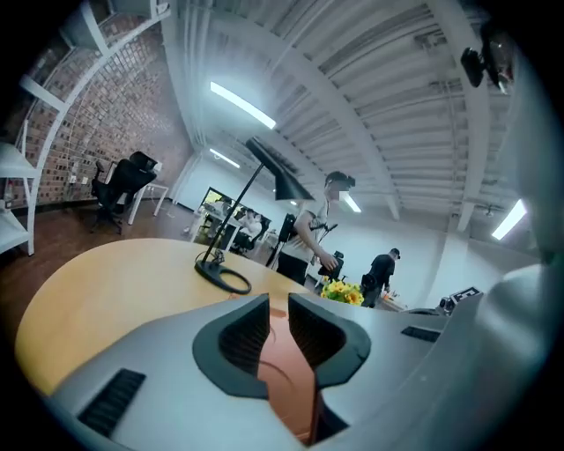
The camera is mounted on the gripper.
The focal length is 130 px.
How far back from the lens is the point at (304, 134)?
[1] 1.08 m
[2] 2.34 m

2

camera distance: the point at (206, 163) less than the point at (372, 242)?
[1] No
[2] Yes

1

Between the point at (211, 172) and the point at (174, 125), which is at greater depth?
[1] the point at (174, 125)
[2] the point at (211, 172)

2

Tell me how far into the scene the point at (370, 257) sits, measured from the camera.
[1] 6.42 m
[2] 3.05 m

2

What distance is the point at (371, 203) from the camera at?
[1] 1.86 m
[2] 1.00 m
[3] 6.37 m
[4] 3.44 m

4

